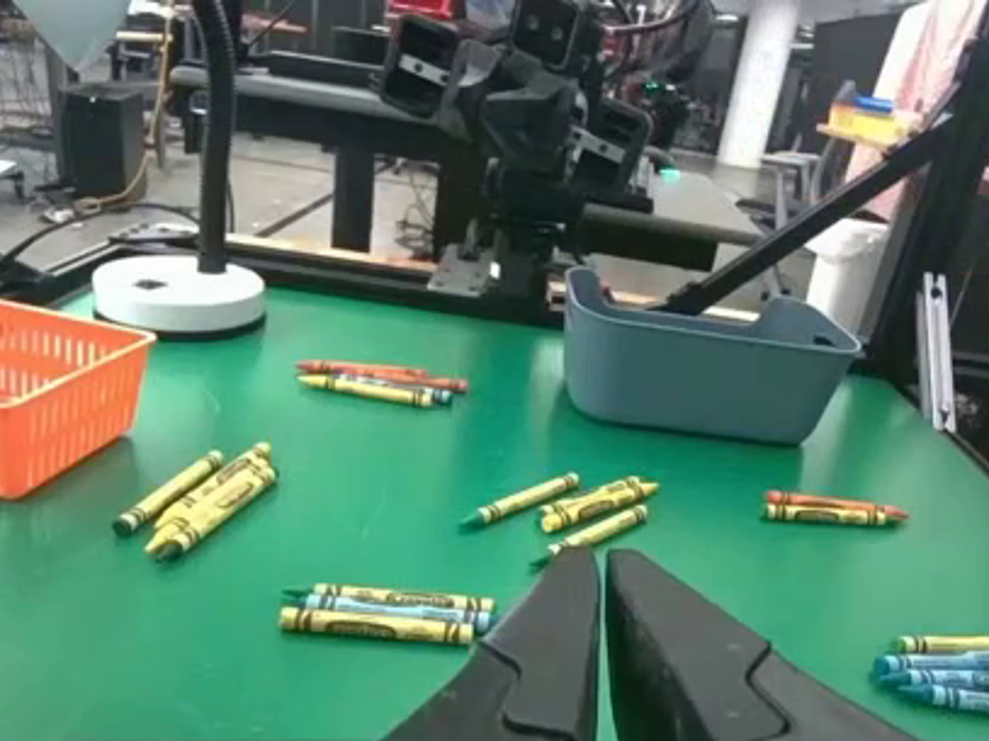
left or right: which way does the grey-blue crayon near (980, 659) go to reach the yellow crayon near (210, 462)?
left
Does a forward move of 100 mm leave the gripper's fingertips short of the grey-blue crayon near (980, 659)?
Yes
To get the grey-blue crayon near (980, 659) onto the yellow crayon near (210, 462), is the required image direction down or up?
up
